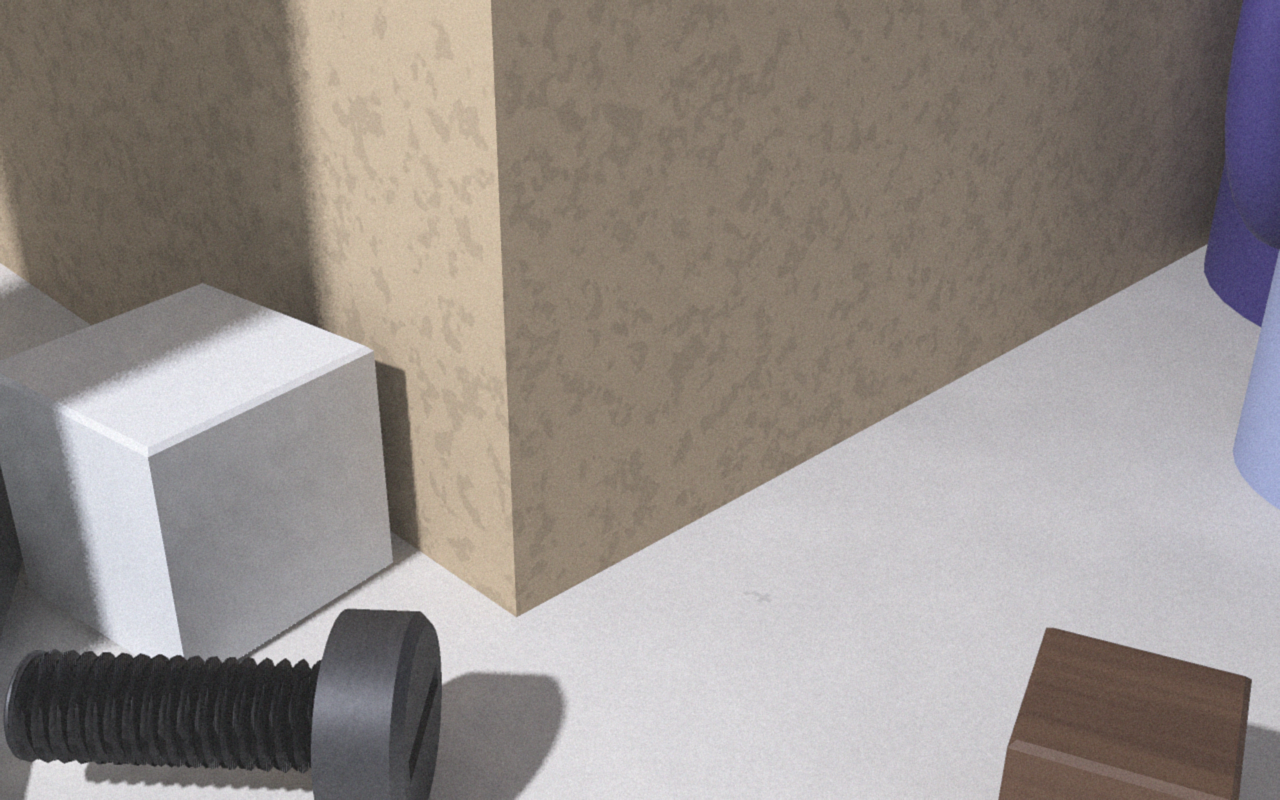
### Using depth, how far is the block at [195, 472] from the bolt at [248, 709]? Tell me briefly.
Straight line: 3.0 centimetres.

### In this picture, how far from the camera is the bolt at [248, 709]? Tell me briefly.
14.5 centimetres.

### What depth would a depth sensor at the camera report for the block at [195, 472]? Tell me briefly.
16.1 centimetres or so.

